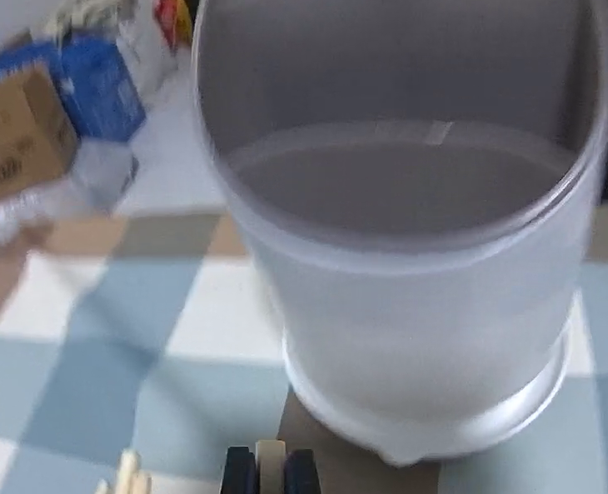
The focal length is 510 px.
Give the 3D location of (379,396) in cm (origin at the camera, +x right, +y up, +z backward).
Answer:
(2.3, -4.5, -15.1)

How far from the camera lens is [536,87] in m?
0.133

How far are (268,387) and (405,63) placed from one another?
135 mm

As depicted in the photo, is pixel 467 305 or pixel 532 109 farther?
pixel 532 109

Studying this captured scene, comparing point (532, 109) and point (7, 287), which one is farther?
point (7, 287)

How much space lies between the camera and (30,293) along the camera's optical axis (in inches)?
10.94

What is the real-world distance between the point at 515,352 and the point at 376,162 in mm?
67

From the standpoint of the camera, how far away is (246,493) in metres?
0.097

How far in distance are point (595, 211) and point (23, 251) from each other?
0.353m

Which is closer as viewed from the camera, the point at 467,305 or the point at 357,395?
the point at 467,305

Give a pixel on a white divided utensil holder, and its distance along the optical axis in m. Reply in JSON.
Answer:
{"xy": [426, 295], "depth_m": 0.113}

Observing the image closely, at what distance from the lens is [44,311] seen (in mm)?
263

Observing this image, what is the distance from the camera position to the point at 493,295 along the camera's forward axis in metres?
0.115

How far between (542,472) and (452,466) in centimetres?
3.4

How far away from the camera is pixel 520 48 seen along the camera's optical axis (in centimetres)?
12.9

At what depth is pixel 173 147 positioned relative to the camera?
125.5cm

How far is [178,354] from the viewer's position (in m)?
0.225

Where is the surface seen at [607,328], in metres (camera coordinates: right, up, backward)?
(0.133, -0.030, -0.194)
